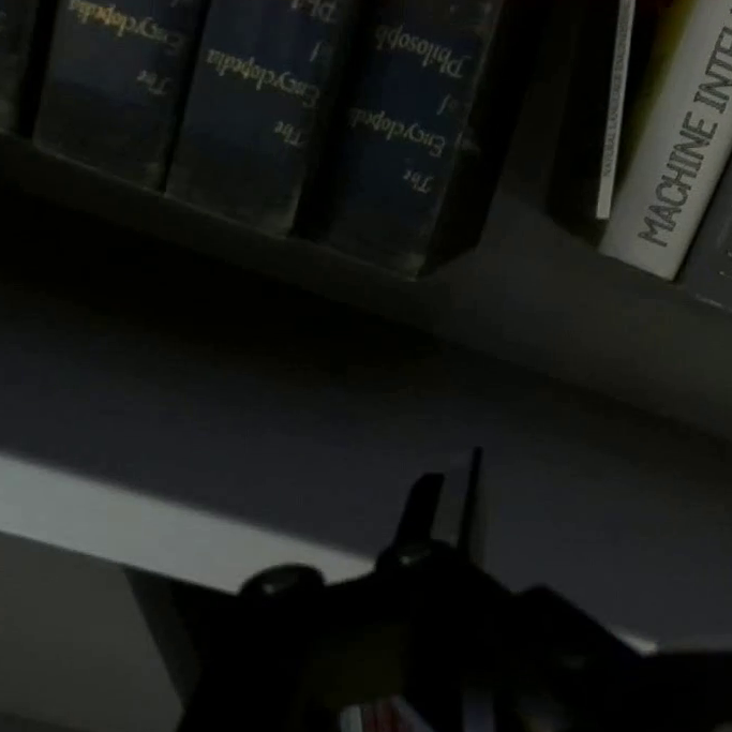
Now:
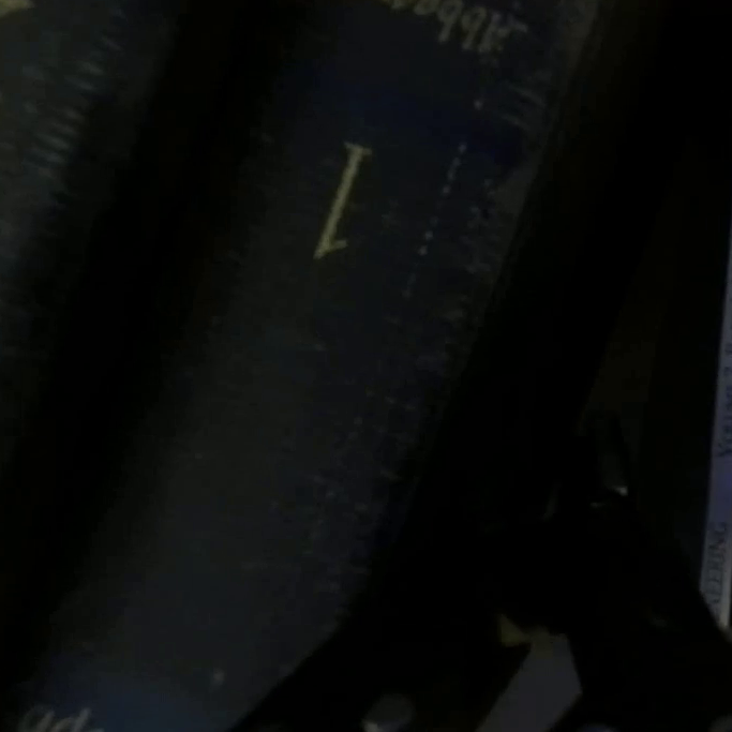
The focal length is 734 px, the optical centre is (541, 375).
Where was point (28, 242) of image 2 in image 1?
out of view
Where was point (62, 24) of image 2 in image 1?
out of view
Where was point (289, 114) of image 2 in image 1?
out of view
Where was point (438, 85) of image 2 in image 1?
out of view
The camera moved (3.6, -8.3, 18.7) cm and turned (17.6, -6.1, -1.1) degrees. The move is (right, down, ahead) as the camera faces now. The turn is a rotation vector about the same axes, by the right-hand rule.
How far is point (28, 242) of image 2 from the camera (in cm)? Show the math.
Same point in image 1: out of view, so can't triangulate
Depth ≈ 8.2 cm
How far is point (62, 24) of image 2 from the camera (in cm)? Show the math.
Same point in image 1: out of view, so can't triangulate
Depth ≈ 8.2 cm
